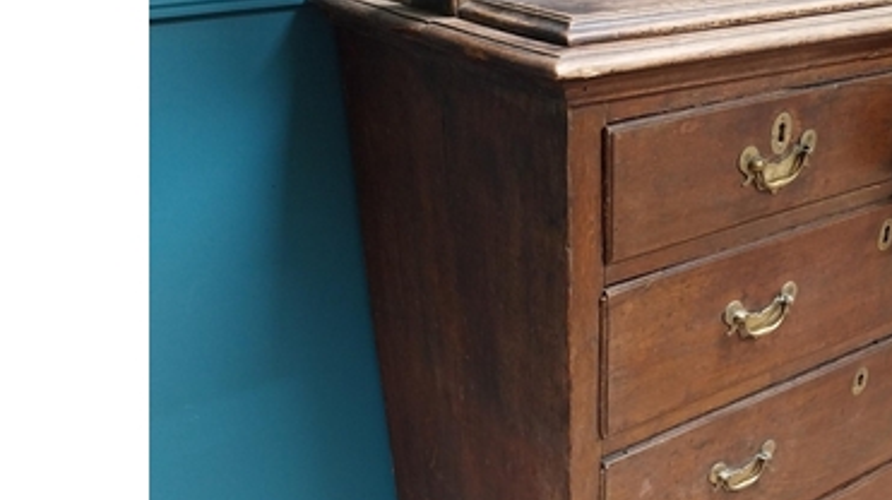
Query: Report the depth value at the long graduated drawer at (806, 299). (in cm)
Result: 145
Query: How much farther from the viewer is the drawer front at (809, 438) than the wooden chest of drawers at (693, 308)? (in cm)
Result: 23
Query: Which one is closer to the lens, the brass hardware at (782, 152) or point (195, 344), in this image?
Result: brass hardware at (782, 152)
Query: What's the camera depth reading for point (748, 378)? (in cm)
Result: 145
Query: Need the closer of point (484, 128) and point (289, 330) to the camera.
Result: point (484, 128)
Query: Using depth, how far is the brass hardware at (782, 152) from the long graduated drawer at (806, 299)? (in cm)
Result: 19
